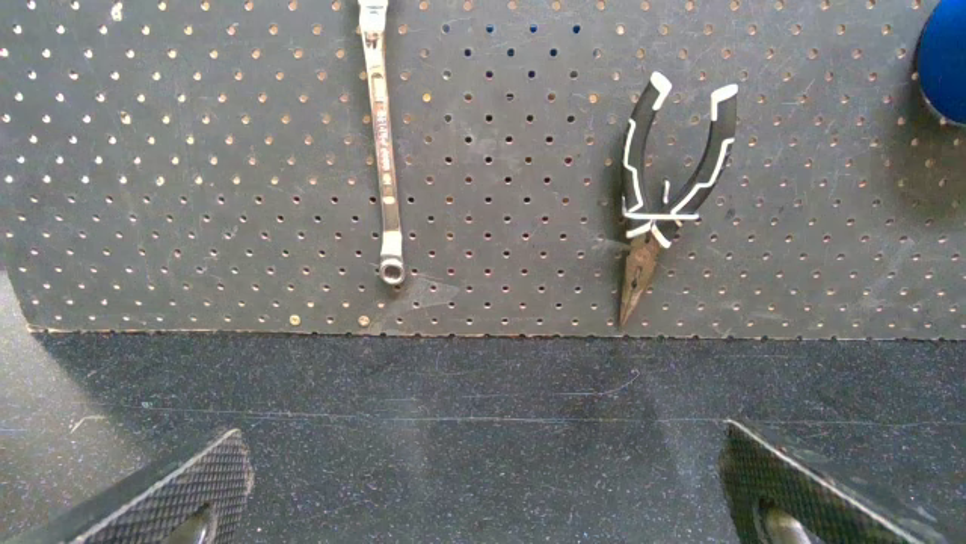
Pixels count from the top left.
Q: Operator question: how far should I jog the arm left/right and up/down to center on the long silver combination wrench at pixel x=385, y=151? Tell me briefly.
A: Just 70 mm left and 5 mm up.
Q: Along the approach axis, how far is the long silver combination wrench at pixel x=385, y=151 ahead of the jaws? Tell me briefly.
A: That'd be 234 mm.
